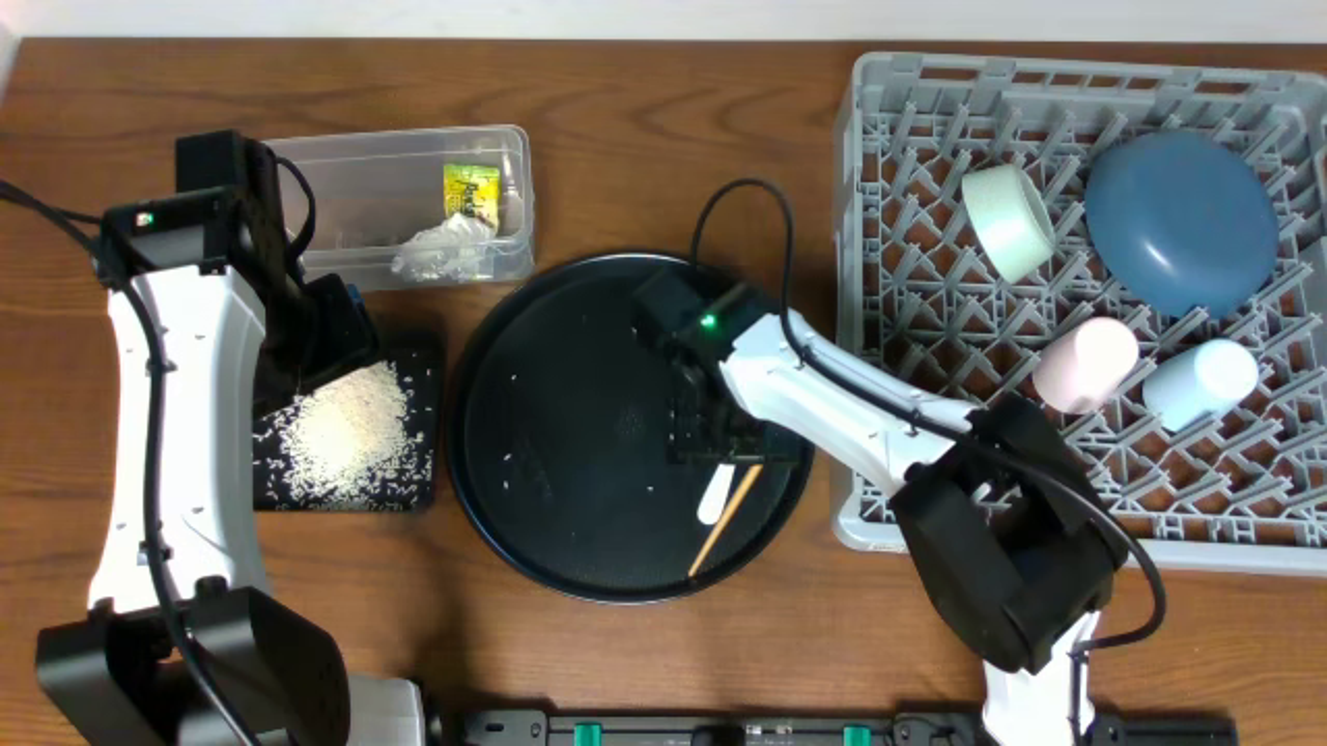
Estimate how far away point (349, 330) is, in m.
0.681
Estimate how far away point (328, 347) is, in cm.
67.7
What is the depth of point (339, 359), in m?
0.674
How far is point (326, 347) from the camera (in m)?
0.675
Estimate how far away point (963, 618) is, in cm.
51.2
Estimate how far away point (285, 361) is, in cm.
64.3
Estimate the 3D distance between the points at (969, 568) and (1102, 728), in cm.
29.5
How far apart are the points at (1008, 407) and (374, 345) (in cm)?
43.7
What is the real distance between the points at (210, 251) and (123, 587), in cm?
17.7
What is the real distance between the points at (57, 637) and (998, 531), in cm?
45.5
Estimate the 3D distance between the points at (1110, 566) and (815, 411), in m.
0.178
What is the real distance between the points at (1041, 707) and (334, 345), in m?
0.528
